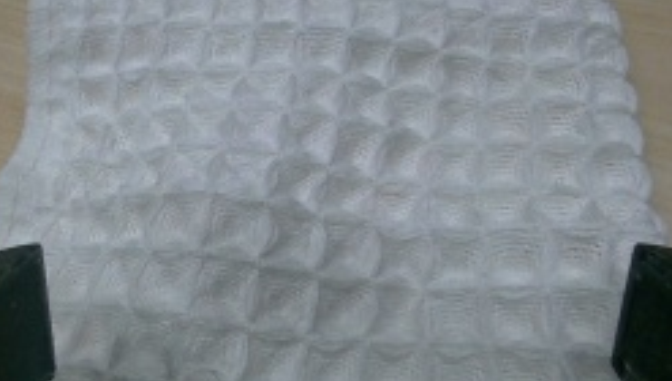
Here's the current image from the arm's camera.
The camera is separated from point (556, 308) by 11.6 centimeters.
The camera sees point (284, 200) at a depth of 12.4 centimeters.
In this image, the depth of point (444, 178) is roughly 13.2 centimeters.
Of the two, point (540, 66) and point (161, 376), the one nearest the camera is point (161, 376).
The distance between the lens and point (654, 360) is 8.4 centimeters.
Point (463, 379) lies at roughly 10.8 centimeters from the camera.
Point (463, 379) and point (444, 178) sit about 4.4 centimeters from each other.
